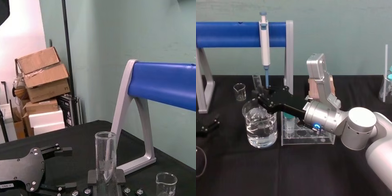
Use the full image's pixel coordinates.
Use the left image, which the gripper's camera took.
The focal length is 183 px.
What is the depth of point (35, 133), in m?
1.714
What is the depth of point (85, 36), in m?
1.413
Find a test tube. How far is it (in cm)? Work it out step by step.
Pixel: (106, 159)
Edge pixels: (96, 172), (116, 172)
Apparent size = 116 − 96 = 20 px
Physical size ≈ 1.7 cm
Depth = focal length × physical size / apparent size = 183 × 1.7 / 20 = 15.6 cm
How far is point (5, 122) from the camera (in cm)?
113.2
